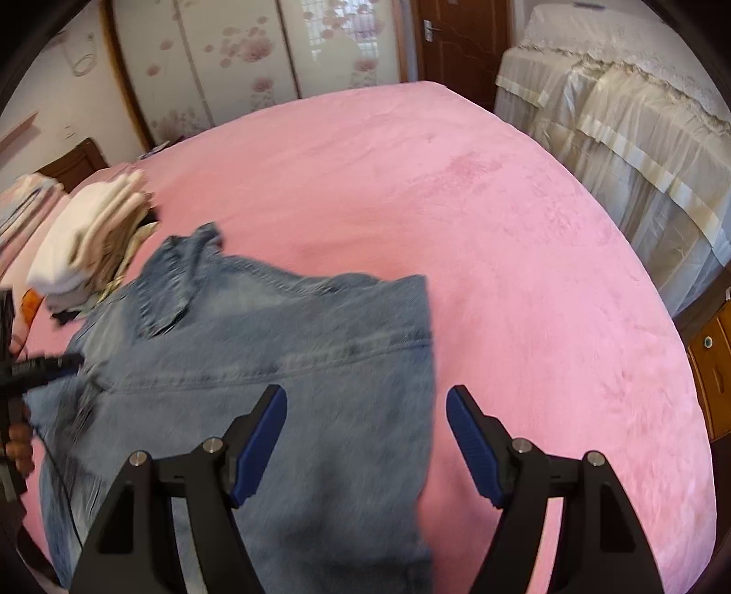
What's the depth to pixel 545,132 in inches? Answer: approximately 31.8 inches
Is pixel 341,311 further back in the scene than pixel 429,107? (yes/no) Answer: no
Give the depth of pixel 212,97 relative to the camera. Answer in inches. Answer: approximately 51.1 inches
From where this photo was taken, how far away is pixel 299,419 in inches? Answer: approximately 7.2 inches
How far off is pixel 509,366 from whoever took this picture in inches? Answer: approximately 7.5 inches
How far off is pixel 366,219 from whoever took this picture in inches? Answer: approximately 12.4 inches
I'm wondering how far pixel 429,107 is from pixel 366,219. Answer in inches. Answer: approximately 22.9 inches
